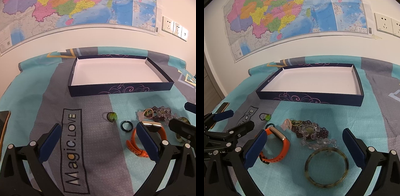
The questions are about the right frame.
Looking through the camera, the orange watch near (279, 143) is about 15.2 centimetres away.
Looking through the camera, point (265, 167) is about 11.5 centimetres away.
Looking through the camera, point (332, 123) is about 16.2 centimetres away.
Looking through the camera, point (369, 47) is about 27.0 centimetres away.
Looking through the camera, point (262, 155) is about 13.0 centimetres away.
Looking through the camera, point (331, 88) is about 24.3 centimetres away.
